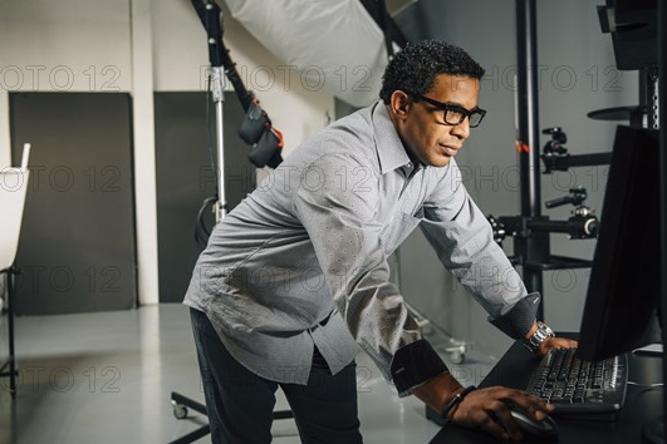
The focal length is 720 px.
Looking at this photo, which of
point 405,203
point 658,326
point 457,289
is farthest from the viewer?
point 457,289

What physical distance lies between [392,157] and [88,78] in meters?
5.15

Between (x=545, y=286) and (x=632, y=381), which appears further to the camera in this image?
(x=545, y=286)

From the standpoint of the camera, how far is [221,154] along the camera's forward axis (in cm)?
300

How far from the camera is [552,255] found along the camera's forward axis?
2.99 metres

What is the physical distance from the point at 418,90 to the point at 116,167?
495 centimetres

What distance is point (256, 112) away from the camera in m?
3.22

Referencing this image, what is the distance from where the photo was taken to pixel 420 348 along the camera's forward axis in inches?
40.3

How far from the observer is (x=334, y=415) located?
5.71 feet

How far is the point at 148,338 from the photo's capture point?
15.8 ft

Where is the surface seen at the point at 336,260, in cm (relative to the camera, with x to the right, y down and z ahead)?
(0, 6, 115)

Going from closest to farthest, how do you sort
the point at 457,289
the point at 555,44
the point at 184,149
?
1. the point at 555,44
2. the point at 457,289
3. the point at 184,149

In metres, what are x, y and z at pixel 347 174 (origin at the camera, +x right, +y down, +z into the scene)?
(0.02, -0.08, 1.28)

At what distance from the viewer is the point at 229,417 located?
1681 mm

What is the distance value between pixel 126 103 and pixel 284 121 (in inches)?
53.8

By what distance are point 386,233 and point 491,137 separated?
7.73 ft

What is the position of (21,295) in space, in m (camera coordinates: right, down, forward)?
(-2.48, 0.59, 5.71)

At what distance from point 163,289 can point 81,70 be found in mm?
1971

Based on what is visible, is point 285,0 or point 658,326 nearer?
point 658,326

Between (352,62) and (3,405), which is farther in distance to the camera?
(352,62)

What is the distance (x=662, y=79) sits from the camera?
65 centimetres

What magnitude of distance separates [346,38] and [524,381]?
141 inches

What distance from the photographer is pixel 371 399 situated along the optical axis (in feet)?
10.9
